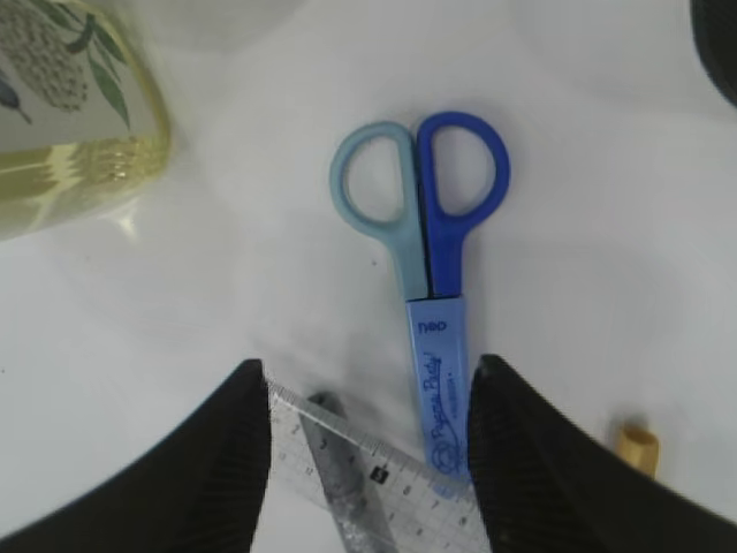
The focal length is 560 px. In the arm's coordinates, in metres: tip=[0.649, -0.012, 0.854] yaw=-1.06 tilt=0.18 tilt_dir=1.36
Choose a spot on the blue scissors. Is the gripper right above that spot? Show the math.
Blue scissors: pixel (427, 260)
Where the gripper would land: (388, 276)
Offset right in the image ≈ 0.011 m
Offset up in the image ≈ 0.006 m
Image right, in the arm's axes = (cos(yaw), sin(yaw)) = (cos(-1.06), sin(-1.06)) = (0.489, -0.872)
Image up, in the arm's axes = (-sin(yaw), cos(yaw)) = (0.872, 0.489)
Move = offset right * image right + offset up * image up = 0.011 * (0.489, -0.872) + 0.006 * (0.872, 0.489) = (0.011, -0.007) m
Target = tip + move = (0.649, -0.012) + (0.011, -0.007) = (0.660, -0.019) m
Distance to move = sqrt(0.011^2 + (-0.007)^2) = 0.013 m
Lined up (within 0.02 m)? 0.013 < 0.02, so yes
